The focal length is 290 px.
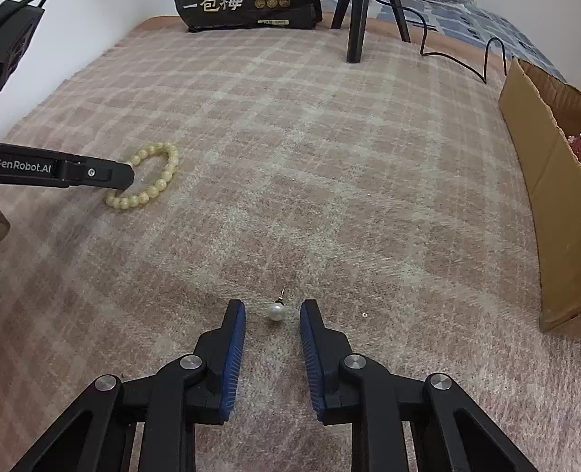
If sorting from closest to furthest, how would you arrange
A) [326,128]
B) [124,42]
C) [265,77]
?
[326,128]
[265,77]
[124,42]

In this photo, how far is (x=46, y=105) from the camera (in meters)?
0.293

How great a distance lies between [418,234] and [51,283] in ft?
0.755

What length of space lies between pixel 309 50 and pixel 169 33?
11.89 inches

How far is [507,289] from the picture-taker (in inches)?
4.79

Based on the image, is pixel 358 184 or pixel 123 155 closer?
pixel 358 184

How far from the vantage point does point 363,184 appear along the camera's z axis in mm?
164

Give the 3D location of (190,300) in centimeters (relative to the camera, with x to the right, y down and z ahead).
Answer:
(-4.8, 3.1, 13.1)

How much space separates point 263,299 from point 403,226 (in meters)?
0.083

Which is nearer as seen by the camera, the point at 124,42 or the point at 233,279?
the point at 233,279

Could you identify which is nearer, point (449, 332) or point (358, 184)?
point (449, 332)

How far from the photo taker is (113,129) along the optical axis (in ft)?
0.722

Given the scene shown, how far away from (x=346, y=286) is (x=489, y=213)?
108mm

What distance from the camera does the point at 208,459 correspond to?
9.0 centimetres

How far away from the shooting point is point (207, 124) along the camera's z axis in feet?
0.680

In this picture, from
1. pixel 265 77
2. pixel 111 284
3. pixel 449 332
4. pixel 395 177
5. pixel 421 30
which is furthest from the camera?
pixel 421 30

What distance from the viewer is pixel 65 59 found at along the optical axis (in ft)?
1.059

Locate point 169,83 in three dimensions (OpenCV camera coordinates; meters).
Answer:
(-0.130, -0.168, 0.258)

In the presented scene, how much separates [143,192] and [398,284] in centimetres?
16.6

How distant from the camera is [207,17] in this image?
347 mm

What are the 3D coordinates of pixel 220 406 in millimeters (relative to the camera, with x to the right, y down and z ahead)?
(-17, 43, 60)

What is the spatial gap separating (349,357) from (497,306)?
0.101 meters

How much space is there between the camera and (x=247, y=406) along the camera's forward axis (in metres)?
0.104
